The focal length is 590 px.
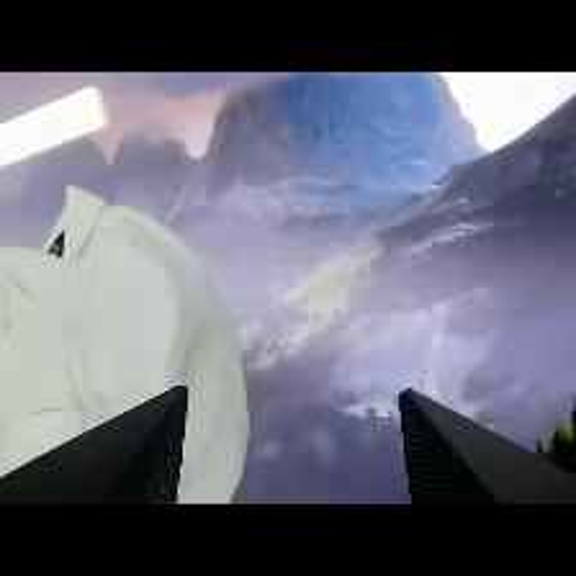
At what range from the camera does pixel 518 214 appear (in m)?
0.460

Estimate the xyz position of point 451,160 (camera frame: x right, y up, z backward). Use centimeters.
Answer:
(16.5, 13.2, -48.9)

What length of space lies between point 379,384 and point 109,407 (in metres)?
0.233

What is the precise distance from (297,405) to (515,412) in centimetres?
17.3

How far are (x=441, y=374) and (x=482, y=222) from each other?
0.125m

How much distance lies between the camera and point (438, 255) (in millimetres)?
481

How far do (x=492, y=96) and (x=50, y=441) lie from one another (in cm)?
47.7

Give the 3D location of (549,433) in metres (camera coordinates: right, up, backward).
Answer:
(0.212, -0.081, -0.422)

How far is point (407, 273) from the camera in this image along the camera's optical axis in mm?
490

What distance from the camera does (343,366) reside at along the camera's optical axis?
51.0 cm

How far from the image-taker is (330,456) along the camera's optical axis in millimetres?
490

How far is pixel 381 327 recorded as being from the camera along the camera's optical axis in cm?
50.3

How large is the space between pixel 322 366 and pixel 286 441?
0.235ft

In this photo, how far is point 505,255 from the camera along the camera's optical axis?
458 mm

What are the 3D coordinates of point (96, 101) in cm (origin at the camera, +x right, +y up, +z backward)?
(-16.8, 23.7, -64.2)

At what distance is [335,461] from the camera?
487 millimetres

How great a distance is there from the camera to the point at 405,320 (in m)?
0.491

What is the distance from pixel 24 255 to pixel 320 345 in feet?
1.031
